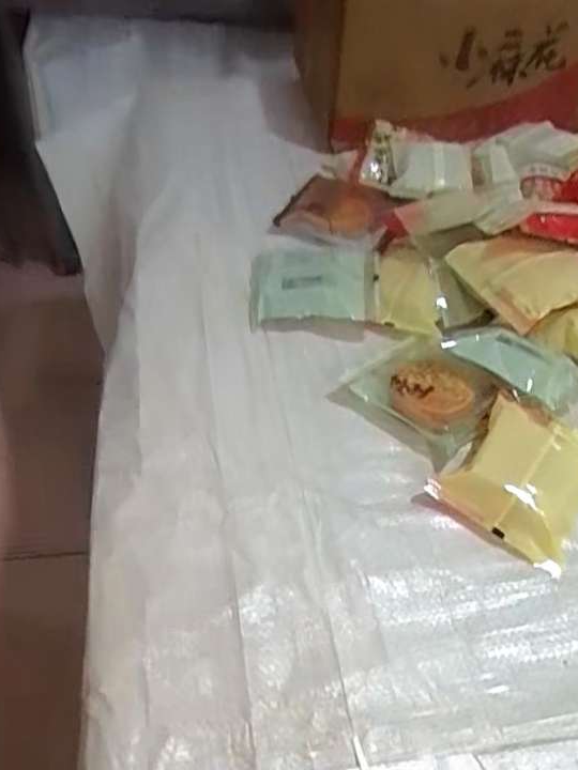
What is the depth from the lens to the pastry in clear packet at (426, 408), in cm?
59.5
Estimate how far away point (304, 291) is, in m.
0.674
